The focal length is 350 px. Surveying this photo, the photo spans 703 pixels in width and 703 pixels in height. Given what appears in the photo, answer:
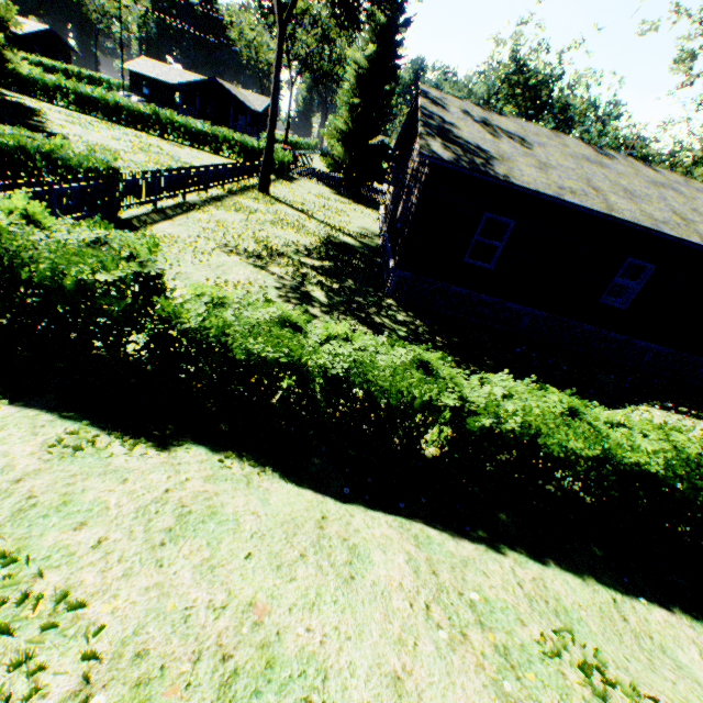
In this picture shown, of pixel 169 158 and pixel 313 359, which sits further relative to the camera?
pixel 169 158

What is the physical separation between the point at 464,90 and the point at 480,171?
80239 mm

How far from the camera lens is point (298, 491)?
450 cm

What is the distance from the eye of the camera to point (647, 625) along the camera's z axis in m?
4.41

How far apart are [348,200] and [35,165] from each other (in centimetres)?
2319

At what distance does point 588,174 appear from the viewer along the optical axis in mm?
11461

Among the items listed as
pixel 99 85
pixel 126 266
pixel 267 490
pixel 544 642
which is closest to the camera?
pixel 544 642

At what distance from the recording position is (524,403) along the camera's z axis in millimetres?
5238

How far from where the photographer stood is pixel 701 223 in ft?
36.3

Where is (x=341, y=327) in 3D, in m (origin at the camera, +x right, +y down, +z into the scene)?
(-0.16, -0.36, 5.34)

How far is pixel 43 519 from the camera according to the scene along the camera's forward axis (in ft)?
9.34

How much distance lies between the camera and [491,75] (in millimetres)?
65375

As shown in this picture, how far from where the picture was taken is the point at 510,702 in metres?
2.41

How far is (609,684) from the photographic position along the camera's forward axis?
289cm

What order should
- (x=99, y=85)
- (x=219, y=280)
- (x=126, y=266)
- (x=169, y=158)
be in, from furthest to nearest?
(x=99, y=85), (x=169, y=158), (x=219, y=280), (x=126, y=266)

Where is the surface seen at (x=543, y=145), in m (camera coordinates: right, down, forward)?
(6.72, -7.22, 12.33)

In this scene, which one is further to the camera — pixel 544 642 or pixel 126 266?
pixel 126 266

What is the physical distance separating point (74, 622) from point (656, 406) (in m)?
12.2

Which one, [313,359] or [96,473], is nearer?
[96,473]

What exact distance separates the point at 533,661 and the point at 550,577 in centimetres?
201

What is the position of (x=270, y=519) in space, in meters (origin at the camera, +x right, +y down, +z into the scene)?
(-0.82, 1.71, 3.58)

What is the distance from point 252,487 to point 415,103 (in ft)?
52.6

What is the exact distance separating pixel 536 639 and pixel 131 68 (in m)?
76.1
